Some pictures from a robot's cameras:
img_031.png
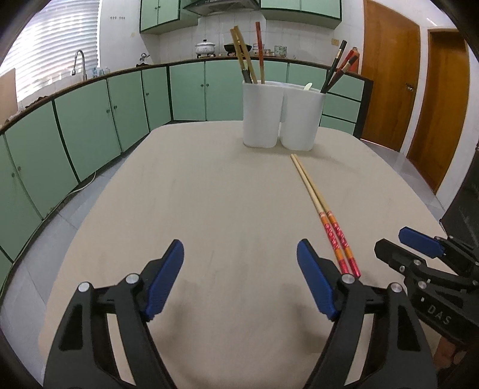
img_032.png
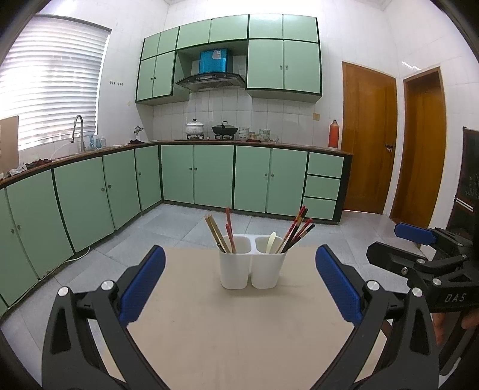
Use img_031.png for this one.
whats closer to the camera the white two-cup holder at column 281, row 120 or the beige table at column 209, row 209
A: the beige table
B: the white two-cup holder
A

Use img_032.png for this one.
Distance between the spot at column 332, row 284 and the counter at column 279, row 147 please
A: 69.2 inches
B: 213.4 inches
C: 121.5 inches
A

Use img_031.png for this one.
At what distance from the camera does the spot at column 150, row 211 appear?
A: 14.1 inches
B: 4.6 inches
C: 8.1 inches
C

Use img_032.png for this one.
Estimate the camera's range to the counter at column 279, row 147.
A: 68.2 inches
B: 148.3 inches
A

